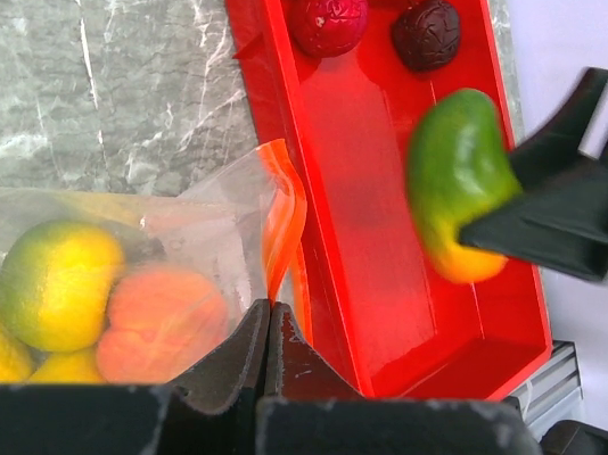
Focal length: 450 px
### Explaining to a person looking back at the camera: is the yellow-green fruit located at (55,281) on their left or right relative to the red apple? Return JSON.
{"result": "right"}

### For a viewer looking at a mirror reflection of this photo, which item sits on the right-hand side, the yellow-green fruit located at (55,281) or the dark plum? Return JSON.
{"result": "the yellow-green fruit"}

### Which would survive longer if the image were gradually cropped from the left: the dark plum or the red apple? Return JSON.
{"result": "the dark plum"}

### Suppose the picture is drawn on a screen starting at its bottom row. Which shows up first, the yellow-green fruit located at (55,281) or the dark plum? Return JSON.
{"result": "the yellow-green fruit"}

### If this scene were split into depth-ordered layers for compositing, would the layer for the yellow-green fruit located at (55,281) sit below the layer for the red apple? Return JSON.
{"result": "no"}

